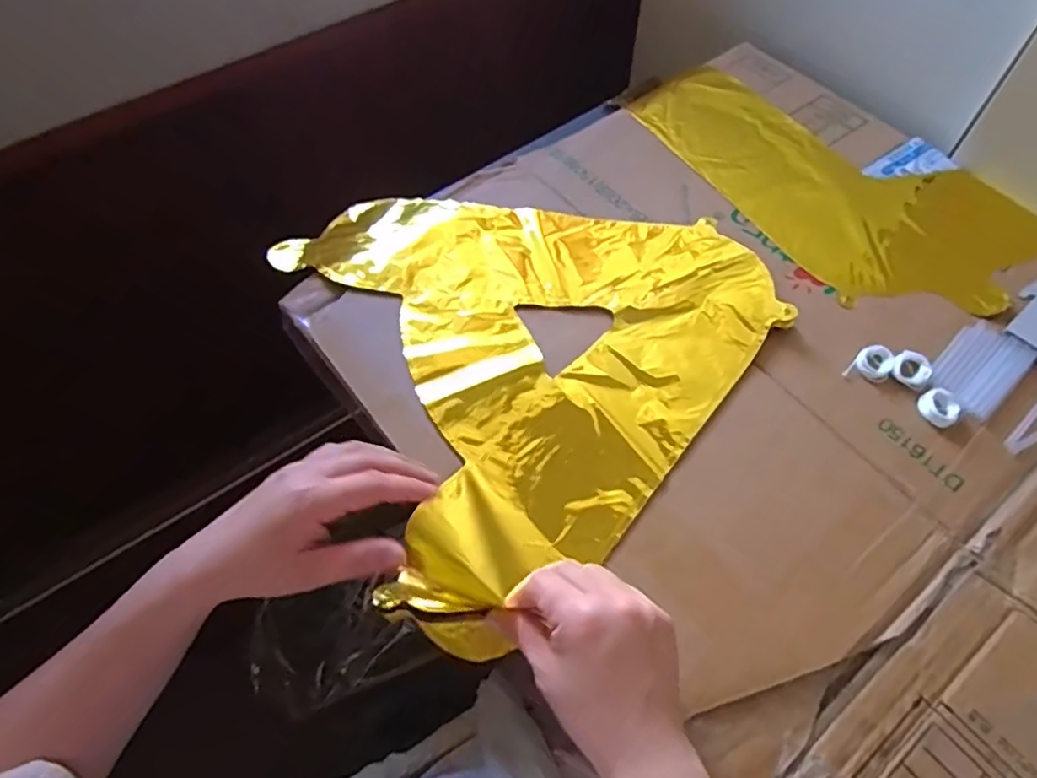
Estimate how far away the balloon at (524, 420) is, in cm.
50.4
